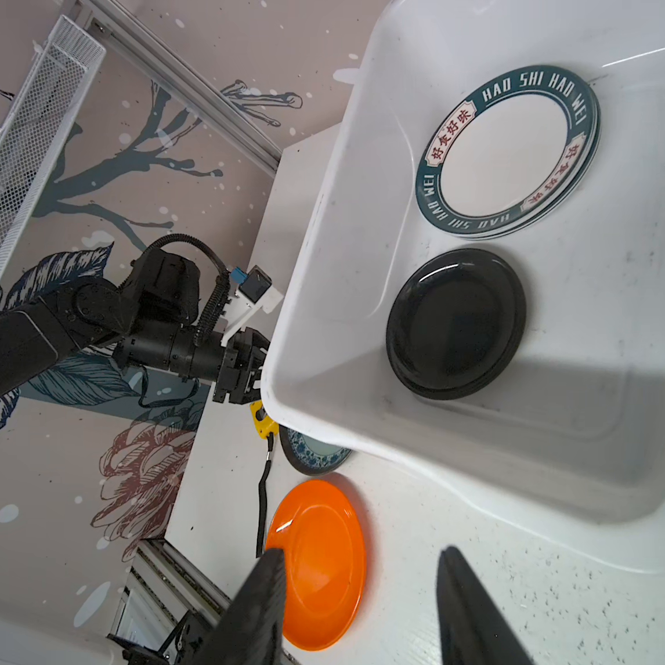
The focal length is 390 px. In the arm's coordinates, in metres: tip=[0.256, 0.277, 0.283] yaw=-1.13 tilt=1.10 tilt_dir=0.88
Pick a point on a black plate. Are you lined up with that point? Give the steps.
Black plate: pixel (456, 315)
Spot straight below the gripper: (601, 555)
Error right in the image ≈ -0.076 m
Error up in the image ≈ 0.209 m
Image right, in the arm's axes = (cos(yaw), sin(yaw)) = (cos(-1.13), sin(-1.13)) = (0.427, -0.904)
Image up, in the arm's axes = (-sin(yaw), cos(yaw)) = (0.904, 0.427)
Move = error right × image right + error up × image up = -0.076 × (0.427, -0.904) + 0.209 × (0.904, 0.427) = (0.156, 0.158) m
Goal = tip + move = (0.256, 0.277) + (0.156, 0.158) = (0.412, 0.435) m
Length of the move = √(0.156² + 0.158²) = 0.222 m
Lined up (within 0.02 m)? 0.222 ≥ 0.02, so no
